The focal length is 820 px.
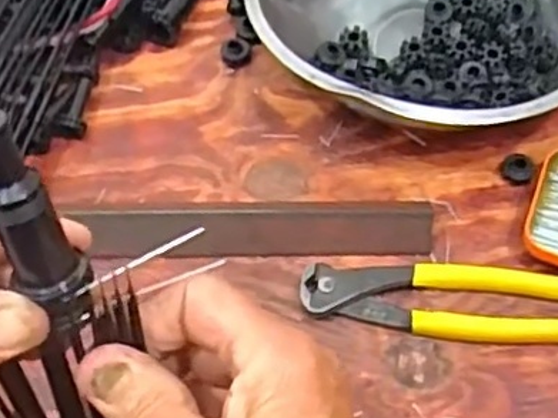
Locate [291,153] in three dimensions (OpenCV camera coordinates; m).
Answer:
(0.008, -0.034, 0.508)

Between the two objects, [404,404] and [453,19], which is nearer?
[404,404]

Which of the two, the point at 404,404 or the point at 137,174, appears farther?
the point at 137,174

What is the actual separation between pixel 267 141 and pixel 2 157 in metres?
0.29

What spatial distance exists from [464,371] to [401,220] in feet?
0.30

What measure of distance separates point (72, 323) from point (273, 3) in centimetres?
31.4

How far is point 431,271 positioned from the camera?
44.8 centimetres

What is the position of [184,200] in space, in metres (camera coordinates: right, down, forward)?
(-0.055, -0.005, 0.494)

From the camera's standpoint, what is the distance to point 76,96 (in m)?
0.53

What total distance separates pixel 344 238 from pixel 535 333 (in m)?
0.12

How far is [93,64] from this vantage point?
21.15 inches

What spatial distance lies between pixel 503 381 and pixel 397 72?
20.7 cm

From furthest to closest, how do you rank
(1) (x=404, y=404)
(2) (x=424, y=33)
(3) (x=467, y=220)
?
(2) (x=424, y=33), (3) (x=467, y=220), (1) (x=404, y=404)

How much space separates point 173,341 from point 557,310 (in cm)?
24.5

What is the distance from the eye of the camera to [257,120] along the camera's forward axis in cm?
52.3

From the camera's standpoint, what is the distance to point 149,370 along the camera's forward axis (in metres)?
0.28

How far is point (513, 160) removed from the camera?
1.597 ft

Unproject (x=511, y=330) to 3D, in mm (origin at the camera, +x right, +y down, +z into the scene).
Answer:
(125, 65, 434)

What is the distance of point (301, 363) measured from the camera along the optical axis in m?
0.26

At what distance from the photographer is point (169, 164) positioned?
511 millimetres

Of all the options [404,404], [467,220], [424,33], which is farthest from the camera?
[424,33]

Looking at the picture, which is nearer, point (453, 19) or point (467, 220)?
point (467, 220)

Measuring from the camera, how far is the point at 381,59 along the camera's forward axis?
20.67 inches
